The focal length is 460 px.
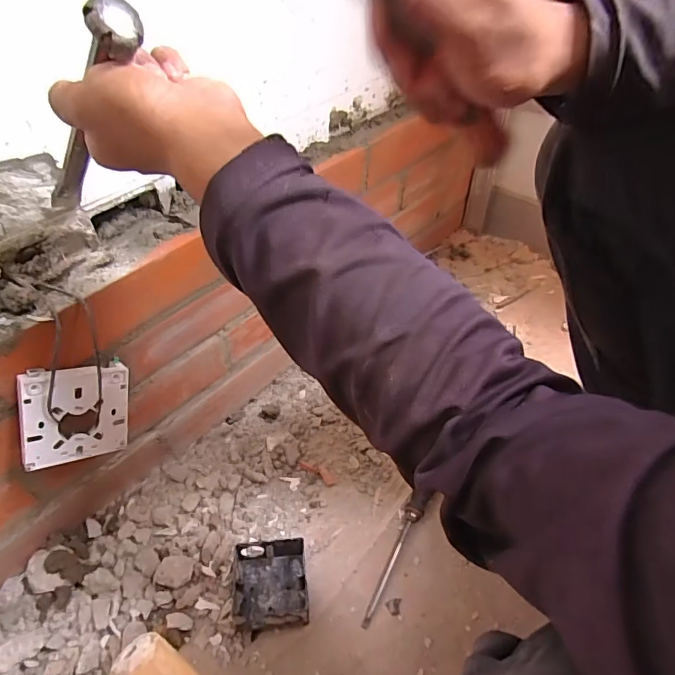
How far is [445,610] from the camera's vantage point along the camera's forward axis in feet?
1.51

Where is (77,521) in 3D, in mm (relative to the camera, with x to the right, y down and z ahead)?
(-297, 211, 505)

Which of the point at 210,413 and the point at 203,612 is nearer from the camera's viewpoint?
the point at 203,612

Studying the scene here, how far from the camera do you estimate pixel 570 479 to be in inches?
6.58

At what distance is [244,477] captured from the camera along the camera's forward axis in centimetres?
55.9

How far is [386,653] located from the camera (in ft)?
1.43

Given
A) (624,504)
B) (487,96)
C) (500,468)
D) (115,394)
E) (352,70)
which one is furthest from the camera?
(352,70)

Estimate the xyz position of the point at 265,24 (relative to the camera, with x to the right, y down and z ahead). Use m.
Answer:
(-0.071, -0.300, 0.462)

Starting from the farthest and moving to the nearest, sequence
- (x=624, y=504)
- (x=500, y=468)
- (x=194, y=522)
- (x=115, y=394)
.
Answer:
(x=194, y=522), (x=115, y=394), (x=500, y=468), (x=624, y=504)

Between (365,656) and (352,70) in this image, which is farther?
(352,70)

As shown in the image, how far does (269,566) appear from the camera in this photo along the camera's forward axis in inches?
19.12

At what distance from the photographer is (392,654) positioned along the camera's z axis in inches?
17.06

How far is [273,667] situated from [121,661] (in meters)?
0.27

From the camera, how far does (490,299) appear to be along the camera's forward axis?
0.81 m

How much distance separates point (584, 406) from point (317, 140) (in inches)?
19.10

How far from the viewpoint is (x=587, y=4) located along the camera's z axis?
25.9 centimetres

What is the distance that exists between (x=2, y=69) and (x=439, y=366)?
0.35 meters

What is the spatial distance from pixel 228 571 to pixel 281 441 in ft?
0.54

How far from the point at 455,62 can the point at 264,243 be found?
136 millimetres

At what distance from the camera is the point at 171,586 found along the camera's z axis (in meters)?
0.47

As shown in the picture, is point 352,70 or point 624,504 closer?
point 624,504

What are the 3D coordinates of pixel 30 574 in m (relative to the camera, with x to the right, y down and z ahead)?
(-0.317, 0.245, 0.452)
